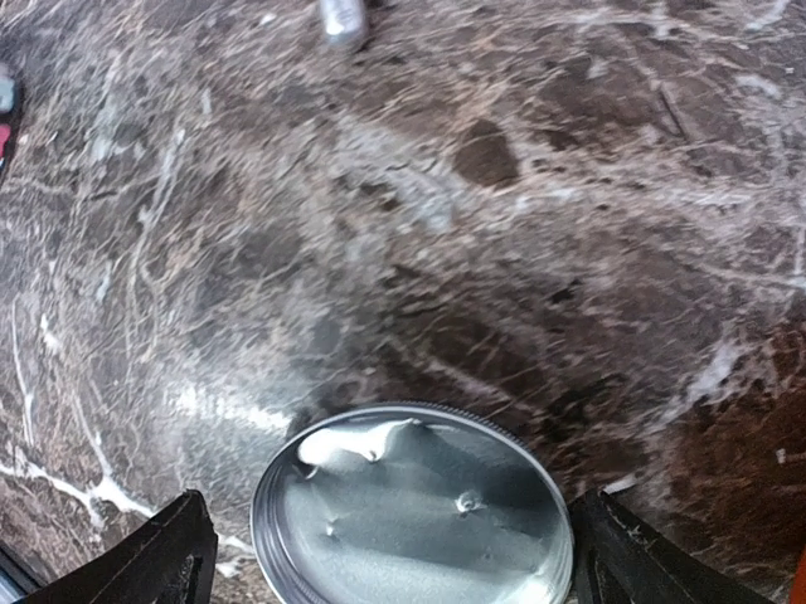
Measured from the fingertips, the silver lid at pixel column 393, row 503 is 0.007 m away.
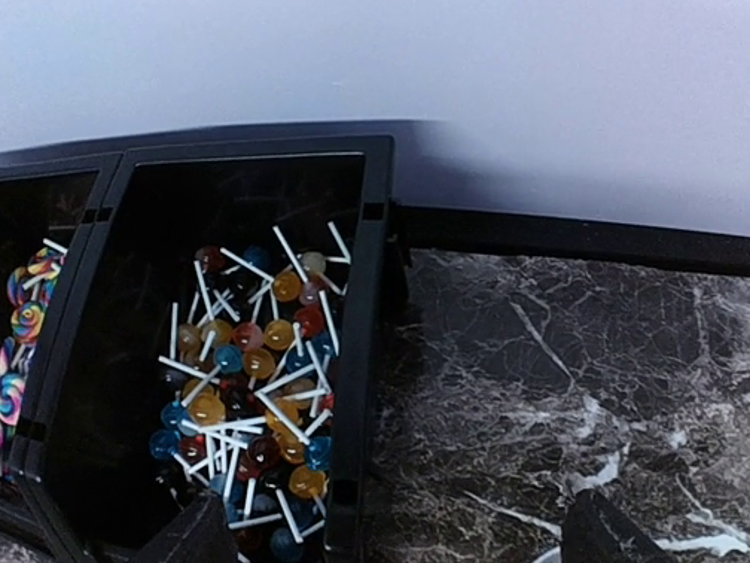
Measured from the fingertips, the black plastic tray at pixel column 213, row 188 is 0.158 m away.
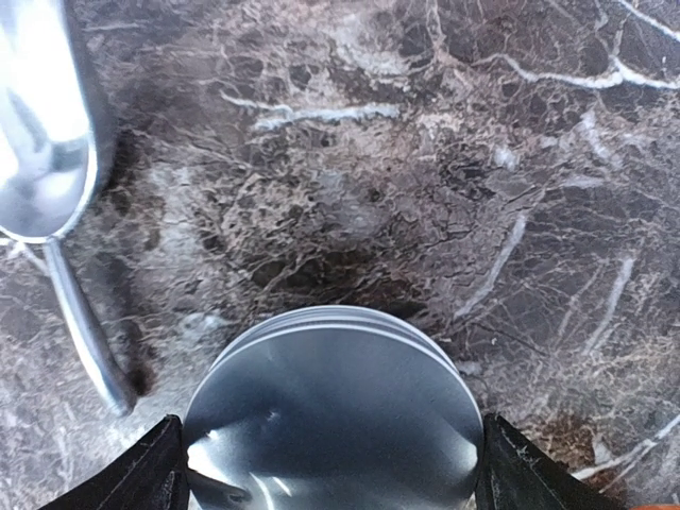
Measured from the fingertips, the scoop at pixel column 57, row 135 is 0.128 m away.
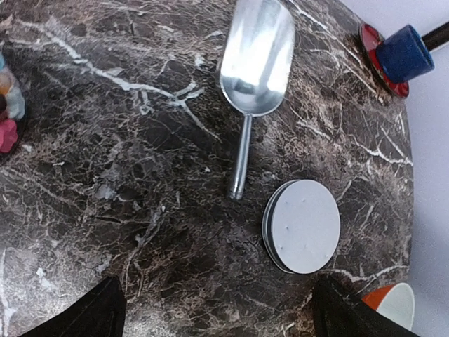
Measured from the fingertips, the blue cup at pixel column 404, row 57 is 0.429 m away.
